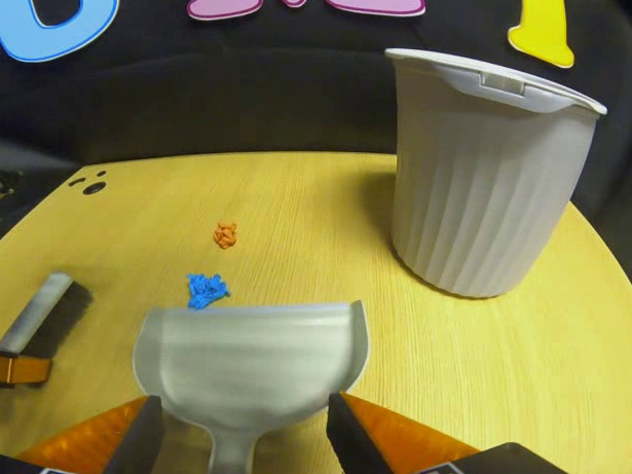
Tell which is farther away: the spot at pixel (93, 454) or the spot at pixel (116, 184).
The spot at pixel (116, 184).

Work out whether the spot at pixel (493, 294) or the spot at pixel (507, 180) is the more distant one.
The spot at pixel (493, 294).

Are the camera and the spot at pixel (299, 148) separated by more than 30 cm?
Yes.

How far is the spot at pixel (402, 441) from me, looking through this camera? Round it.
~9 cm.

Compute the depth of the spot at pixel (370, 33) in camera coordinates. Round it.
~42 cm.

